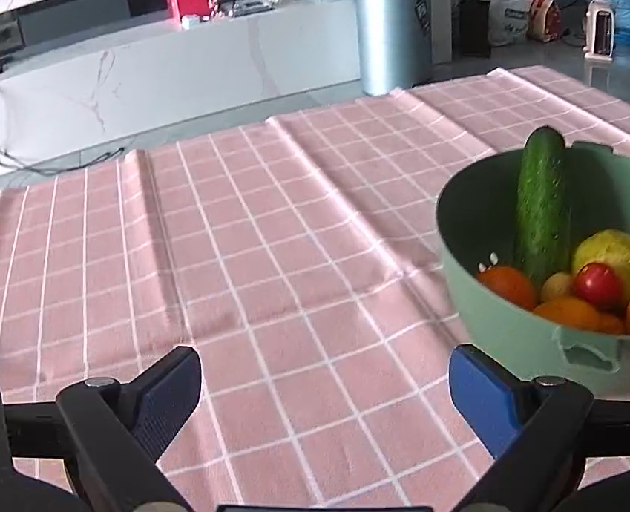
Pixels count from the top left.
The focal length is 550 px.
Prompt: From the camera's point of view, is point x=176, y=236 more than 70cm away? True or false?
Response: False

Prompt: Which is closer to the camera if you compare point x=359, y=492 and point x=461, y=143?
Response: In the comparison between point x=359, y=492 and point x=461, y=143, the closer to the camera is point x=359, y=492.

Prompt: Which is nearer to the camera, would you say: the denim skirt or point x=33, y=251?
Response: I don't see the denim skirt anywhere in the frame.

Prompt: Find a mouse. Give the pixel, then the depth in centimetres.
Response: This photo doesn't show any mouse.

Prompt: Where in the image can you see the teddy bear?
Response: I can't find the teddy bear in this picture.

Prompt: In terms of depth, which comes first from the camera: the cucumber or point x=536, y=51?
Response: Of the cucumber and point x=536, y=51, the camera is closer to the cucumber.

